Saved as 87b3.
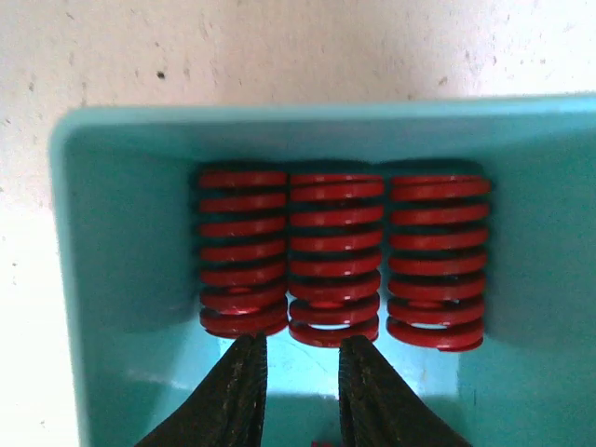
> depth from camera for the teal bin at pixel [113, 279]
8.6 cm
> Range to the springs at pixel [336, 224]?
10.9 cm
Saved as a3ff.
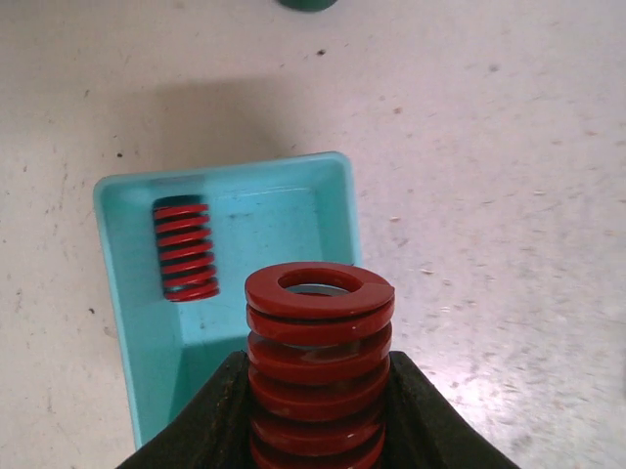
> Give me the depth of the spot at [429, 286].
24.8 cm
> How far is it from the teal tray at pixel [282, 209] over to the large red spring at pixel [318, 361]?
16.1 cm
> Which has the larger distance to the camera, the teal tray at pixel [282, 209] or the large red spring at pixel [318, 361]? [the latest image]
the teal tray
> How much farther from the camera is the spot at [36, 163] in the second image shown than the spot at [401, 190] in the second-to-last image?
10.0 cm
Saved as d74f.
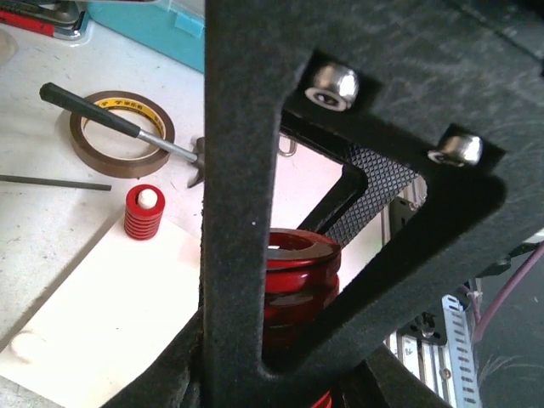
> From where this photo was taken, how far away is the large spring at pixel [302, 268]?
7.8 cm
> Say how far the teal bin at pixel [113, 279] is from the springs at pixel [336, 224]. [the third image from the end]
6.1 cm
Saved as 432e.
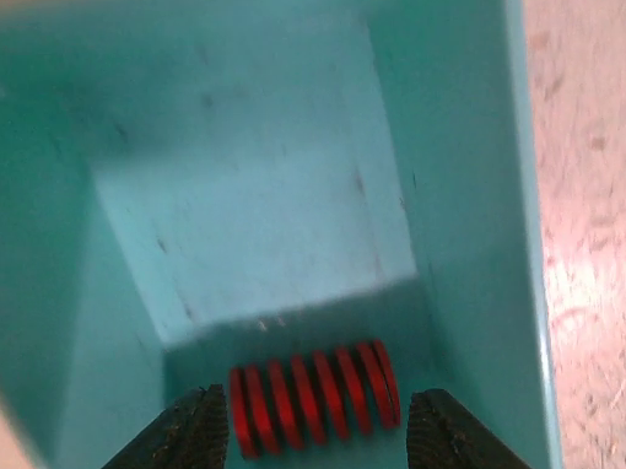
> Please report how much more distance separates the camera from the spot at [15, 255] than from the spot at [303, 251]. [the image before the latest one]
17.5 cm
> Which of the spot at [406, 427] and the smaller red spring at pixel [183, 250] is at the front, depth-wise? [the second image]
the spot at [406, 427]
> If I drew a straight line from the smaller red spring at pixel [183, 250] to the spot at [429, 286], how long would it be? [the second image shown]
15.3 cm
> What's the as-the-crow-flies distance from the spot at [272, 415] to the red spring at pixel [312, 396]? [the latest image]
1.4 cm
